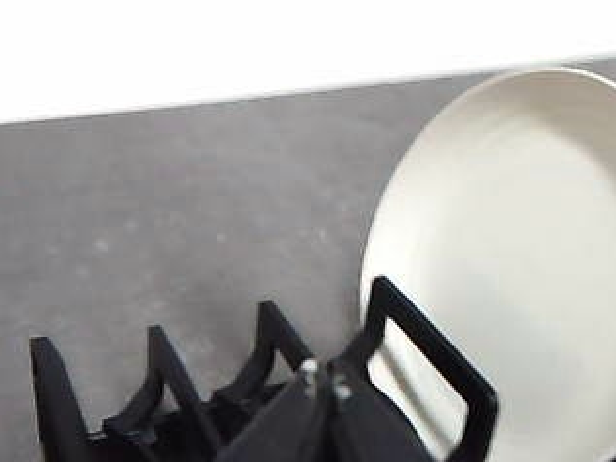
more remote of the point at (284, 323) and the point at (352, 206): point at (352, 206)
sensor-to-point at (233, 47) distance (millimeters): 814
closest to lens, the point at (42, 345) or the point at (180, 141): point at (42, 345)
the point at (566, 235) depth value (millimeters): 421
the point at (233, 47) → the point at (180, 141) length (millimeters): 120
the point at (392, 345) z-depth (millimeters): 464
